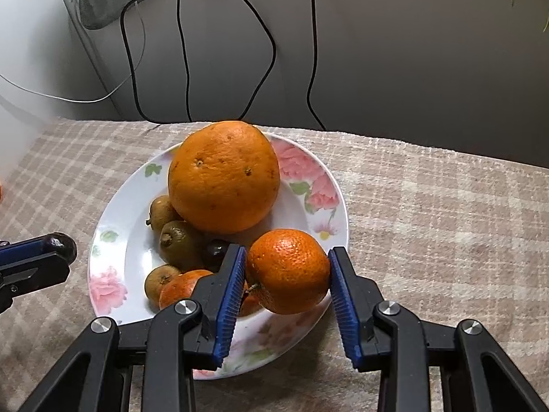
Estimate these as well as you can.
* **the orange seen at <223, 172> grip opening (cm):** 7
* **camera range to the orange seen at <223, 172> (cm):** 15
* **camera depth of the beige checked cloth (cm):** 17
